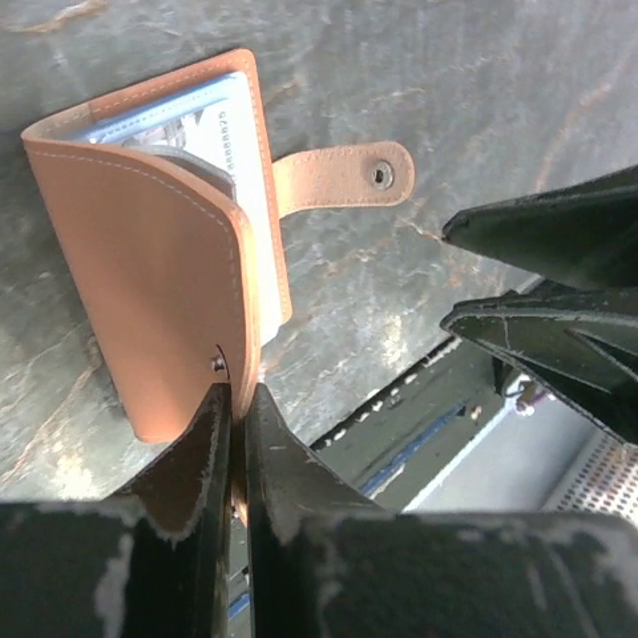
<question>Does the brown card holder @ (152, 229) appear on the left or right relative to the tool tip?</question>
<answer>left</answer>
<question>How much farther forward along the gripper's pointing direction is the brown card holder than the fingertips?</question>
<answer>1.8 cm</answer>
